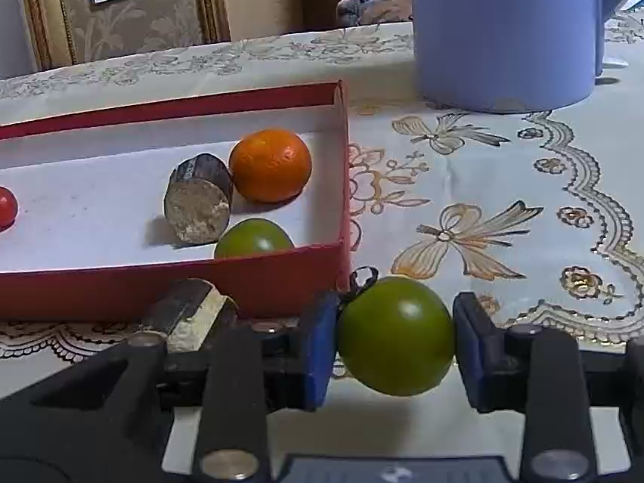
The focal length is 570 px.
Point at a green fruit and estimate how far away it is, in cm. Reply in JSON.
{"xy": [395, 333], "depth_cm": 12.4}
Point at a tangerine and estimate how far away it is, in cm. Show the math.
Location: (269, 162)
Endpoints: (262, 130), (280, 202)
Size in pixels = sqrt((280 - 262)^2 + (202 - 130)^2) = 74 px
Real size ≈ 4.0 cm
Distance from the camera = focal length * real size / size in pixels = 570 * 4.0 / 74 = 30.8 cm
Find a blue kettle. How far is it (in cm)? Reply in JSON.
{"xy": [513, 6], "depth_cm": 38.2}
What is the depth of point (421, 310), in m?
0.13
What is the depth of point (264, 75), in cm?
53.4
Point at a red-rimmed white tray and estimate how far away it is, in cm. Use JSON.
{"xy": [89, 248], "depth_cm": 27.5}
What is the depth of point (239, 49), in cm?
64.3
